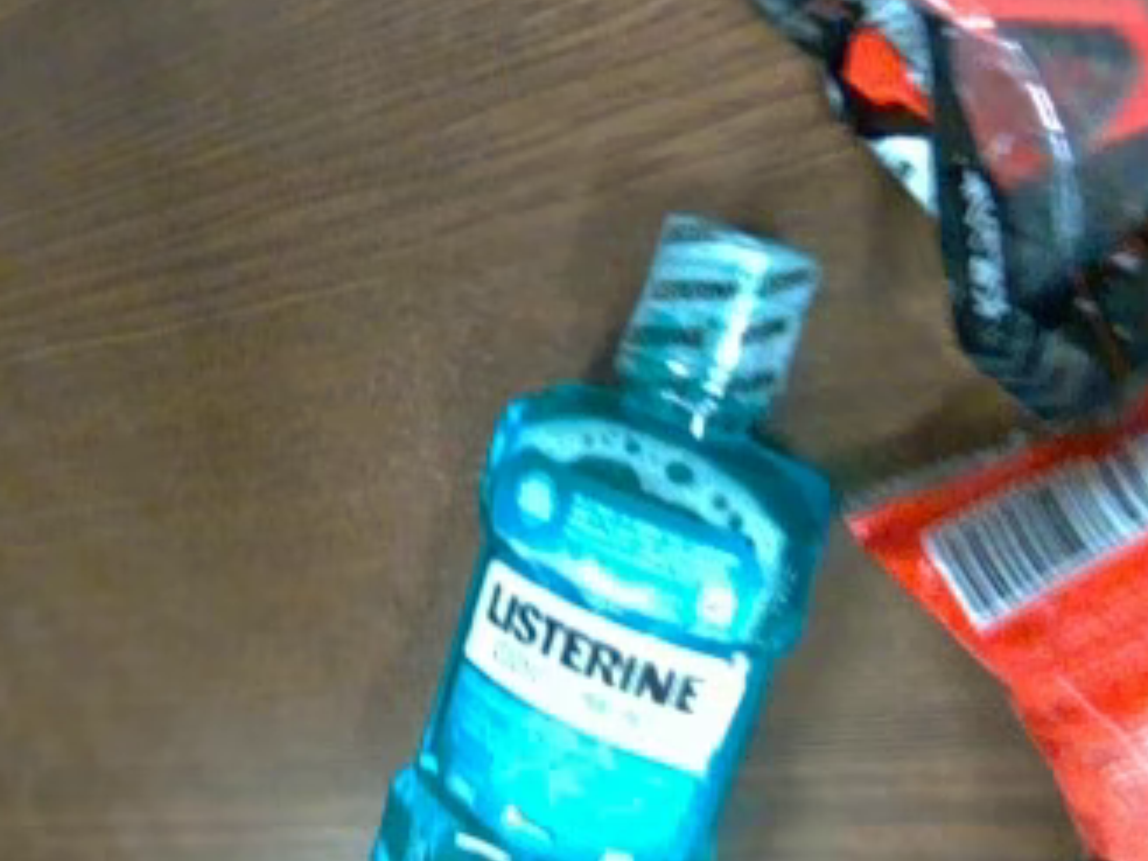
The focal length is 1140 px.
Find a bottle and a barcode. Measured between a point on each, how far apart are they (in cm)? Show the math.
Bottle: pixel (652, 519), depth: about 22.1 cm
Barcode: pixel (1020, 544), depth: about 19.9 cm
Offset in the image plane: about 6.2 cm
Depth offset = 22.1 - 19.9 = 2.2 cm
Straight-line distance = sqrt(offset in the image plane^2 + depth offset^2) = sqrt(6.2^2 + 2.2^2) = 6.6 cm
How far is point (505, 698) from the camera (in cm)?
24.7
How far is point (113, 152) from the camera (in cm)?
32.8
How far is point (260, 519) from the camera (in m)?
0.319
